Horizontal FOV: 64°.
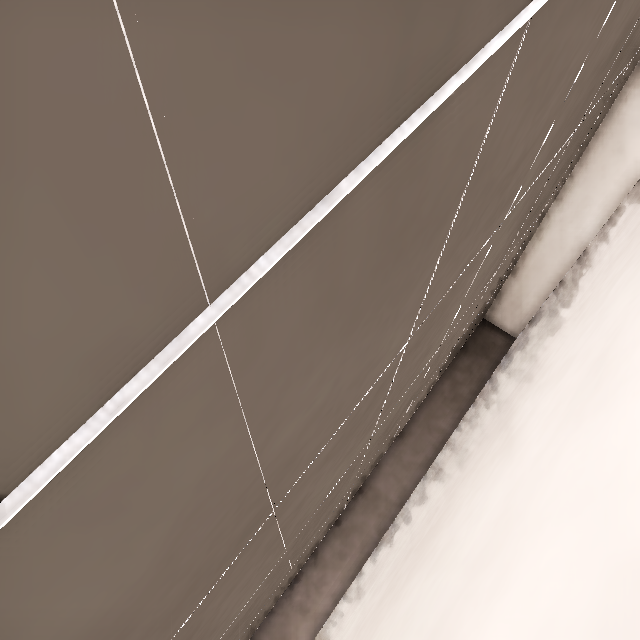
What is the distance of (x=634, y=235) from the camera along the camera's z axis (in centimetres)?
62.3

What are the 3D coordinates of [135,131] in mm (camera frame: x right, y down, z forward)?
(-39, -40, 109)

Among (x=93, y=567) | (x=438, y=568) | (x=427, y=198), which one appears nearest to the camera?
(x=93, y=567)

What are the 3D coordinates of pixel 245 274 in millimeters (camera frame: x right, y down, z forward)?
(-27, -16, 185)

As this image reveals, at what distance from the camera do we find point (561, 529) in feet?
0.69

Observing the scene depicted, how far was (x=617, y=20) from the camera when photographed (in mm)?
552

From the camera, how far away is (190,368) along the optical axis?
0.634 feet

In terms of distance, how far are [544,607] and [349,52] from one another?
196 mm

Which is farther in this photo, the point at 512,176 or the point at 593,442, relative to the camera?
the point at 512,176

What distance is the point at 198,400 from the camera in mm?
216

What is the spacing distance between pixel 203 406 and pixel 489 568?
17.6 centimetres

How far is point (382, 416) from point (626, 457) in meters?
0.75

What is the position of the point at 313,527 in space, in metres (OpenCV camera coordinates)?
(-0.014, 0.440, 1.087)

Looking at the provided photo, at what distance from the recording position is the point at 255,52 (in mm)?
125

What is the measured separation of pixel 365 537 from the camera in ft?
5.40

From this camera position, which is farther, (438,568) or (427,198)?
(438,568)

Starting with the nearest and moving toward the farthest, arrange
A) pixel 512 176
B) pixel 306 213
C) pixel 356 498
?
pixel 306 213
pixel 512 176
pixel 356 498

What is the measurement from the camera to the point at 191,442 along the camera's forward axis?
23.7cm

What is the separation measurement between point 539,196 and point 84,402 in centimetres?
102.1

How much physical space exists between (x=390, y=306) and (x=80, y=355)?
32.0cm

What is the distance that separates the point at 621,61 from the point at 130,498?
0.96 m

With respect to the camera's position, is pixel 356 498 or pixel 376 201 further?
pixel 356 498

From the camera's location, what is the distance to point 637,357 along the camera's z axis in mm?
270
